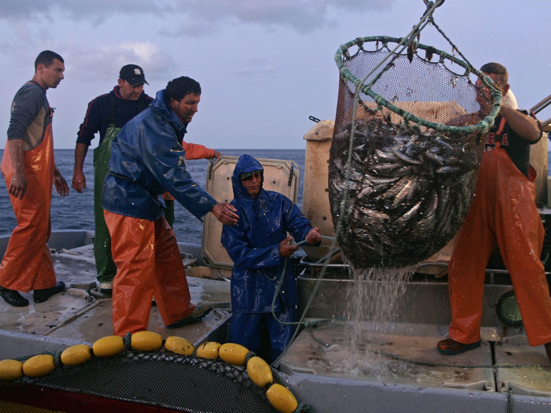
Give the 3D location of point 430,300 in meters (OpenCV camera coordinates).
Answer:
(1.24, 0.75, 4.28)

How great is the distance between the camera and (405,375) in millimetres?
3589

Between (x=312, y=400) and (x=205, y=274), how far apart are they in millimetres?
3419

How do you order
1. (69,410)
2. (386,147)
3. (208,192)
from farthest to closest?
(208,192)
(69,410)
(386,147)

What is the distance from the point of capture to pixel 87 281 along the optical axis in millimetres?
5559

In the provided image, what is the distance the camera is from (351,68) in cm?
358

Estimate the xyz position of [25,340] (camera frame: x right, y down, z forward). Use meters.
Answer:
(-1.86, 1.00, 4.04)

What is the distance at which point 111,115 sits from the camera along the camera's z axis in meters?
5.30

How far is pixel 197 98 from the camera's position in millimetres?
4168

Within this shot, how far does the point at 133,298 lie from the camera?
3908mm

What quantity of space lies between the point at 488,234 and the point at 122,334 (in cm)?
270

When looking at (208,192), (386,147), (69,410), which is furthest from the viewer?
(208,192)

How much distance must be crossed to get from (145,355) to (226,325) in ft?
3.36

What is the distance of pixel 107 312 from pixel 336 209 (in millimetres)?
2607

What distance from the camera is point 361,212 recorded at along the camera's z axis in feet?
10.2

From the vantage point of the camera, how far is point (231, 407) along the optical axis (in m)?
3.45

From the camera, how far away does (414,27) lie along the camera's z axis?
10.1 feet

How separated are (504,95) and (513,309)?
1623 mm

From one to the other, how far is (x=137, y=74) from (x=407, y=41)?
3.02 m

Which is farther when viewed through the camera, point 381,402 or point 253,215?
point 253,215

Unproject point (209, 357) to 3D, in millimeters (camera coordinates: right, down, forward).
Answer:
(-439, 1011, 3596)

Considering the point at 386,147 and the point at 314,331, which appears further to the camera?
the point at 314,331

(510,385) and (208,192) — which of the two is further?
(208,192)
